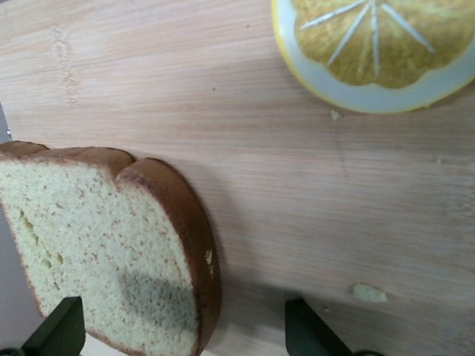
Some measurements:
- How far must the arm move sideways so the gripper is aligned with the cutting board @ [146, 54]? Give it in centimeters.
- 1.5 centimeters left.
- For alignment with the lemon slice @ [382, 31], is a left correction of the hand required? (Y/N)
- N.
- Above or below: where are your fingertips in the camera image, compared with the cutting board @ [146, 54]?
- Below.
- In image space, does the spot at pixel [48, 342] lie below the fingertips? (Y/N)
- Y.
